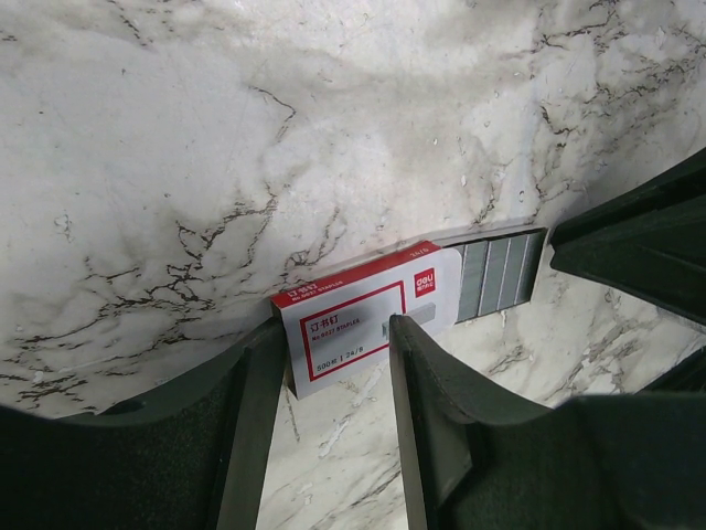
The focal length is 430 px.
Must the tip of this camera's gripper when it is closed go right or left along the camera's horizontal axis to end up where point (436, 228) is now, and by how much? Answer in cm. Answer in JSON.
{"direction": "right", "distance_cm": 4.0}

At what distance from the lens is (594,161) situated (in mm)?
222

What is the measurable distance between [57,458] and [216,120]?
98mm

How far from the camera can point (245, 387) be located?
0.309ft

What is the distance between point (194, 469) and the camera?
6.5 centimetres

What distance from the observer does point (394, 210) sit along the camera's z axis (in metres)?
0.16

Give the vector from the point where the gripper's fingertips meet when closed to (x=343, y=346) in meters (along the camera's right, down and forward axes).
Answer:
(0.002, 0.009, 0.009)

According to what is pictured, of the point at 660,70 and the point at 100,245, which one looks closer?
the point at 100,245

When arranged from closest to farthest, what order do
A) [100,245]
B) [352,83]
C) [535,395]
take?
1. [100,245]
2. [352,83]
3. [535,395]

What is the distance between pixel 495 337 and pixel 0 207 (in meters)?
0.21

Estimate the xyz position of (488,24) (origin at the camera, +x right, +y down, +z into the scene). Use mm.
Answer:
(48, -89, 156)

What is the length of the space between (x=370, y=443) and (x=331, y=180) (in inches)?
4.97

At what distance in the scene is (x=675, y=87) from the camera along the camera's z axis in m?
0.24

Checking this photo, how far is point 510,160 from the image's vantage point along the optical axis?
7.38 inches

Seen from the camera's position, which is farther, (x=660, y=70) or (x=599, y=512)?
(x=660, y=70)

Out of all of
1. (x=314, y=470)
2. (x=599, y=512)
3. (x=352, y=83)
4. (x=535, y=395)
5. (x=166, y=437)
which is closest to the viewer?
(x=599, y=512)

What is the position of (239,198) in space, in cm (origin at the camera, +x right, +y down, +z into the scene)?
(-3.5, -2.2, 12.9)

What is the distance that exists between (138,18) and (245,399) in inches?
3.62

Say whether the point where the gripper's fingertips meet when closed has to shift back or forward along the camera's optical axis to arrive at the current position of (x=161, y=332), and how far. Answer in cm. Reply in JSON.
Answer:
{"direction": "back", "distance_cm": 1.9}

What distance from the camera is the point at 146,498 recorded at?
56 mm

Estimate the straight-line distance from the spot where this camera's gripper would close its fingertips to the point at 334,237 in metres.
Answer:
0.03

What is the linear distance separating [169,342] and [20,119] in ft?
0.23

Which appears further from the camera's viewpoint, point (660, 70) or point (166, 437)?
point (660, 70)

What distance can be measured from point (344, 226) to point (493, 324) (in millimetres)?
111

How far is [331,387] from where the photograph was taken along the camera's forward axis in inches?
6.93

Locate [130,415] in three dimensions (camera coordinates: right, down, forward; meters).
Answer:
(-0.035, 0.022, 0.066)

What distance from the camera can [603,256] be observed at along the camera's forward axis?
0.645 ft
